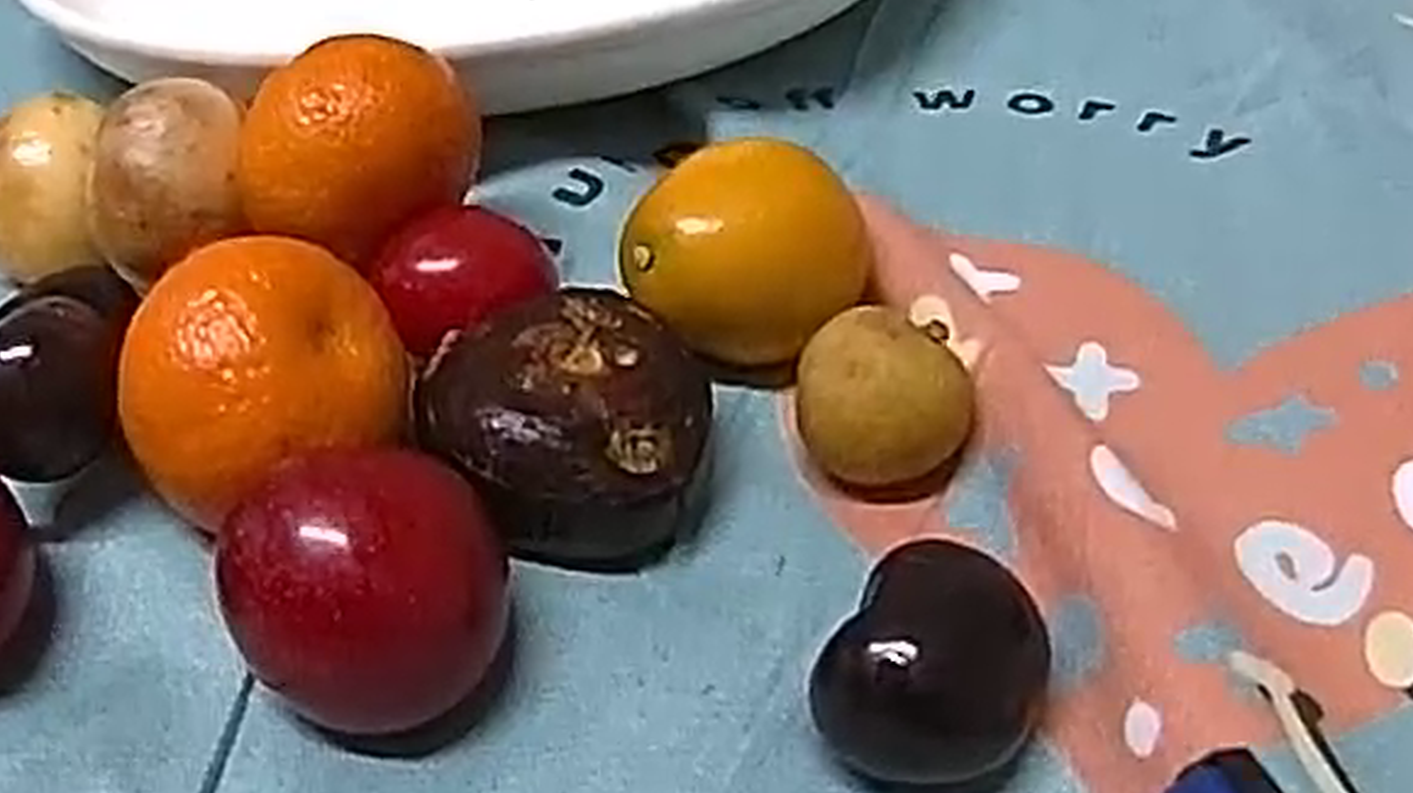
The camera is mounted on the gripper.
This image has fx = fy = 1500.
The photo shows the yellow speckled fruit at (755, 242), relative to the small red fruit at (362, 562), on the right.
To reach the small red fruit at (362, 562), the dark cherry-like fruit at (931, 684) would have to move horizontally in the image, toward the left.
The vertical direction in the picture that takes the dark cherry-like fruit at (931, 684) to the small red fruit at (362, 562) is up.
